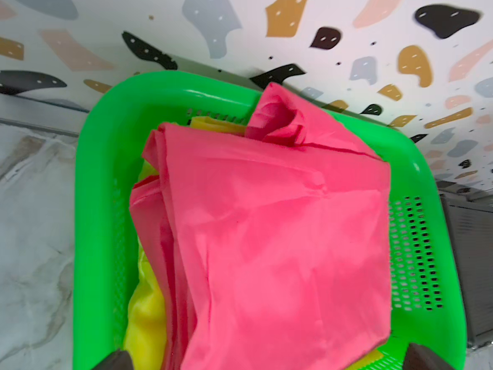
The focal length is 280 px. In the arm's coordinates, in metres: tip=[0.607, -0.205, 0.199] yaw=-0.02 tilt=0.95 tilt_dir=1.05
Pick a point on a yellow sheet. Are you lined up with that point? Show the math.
Yellow sheet: at (144, 315)
Spot straight below the gripper: (193, 337)
Offset right in the image ≈ -0.016 m
Offset up in the image ≈ 0.010 m
Image right, in the arm's axes = (cos(yaw), sin(yaw)) = (cos(-0.02), sin(-0.02)) = (1.000, -0.020)
Image up, in the arm's axes = (-sin(yaw), cos(yaw)) = (0.020, 1.000)
Move = offset right × image right + offset up × image up = -0.016 × (1.000, -0.020) + 0.010 × (0.020, 1.000) = (-0.016, 0.010) m
New position = tip + move = (0.607, -0.205) + (-0.016, 0.010) = (0.591, -0.195) m
Length of the move = √((-0.016)² + 0.010²) = 0.019 m
Lined up (within 0.02 m)? 0.019 < 0.02, so yes
